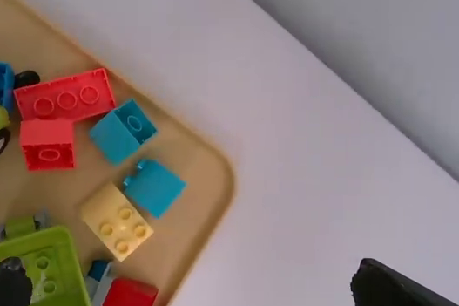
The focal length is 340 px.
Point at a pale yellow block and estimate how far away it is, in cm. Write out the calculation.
Location: (118, 221)
Endpoints: (92, 195), (137, 247)
Span in pixels = sqrt((137 - 92)**2 + (247 - 195)**2) = 69 px
Physical span ~ 4.9 cm
Distance = focal length * physical span / span in pixels = 340 * 4.9 / 69 = 24.1 cm
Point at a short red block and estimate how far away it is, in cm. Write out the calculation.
Location: (46, 142)
Endpoints: (20, 145), (74, 144)
Span in pixels = sqrt((74 - 20)**2 + (145 - 144)**2) = 54 px
Physical span ~ 3.2 cm
Distance = focal length * physical span / span in pixels = 340 * 3.2 / 54 = 20.1 cm
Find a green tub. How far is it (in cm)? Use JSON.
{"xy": [63, 299], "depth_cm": 21.3}
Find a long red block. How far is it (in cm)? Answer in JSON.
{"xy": [66, 98], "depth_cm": 24.0}
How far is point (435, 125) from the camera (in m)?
0.342
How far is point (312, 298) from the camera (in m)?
0.303
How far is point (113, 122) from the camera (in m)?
0.232
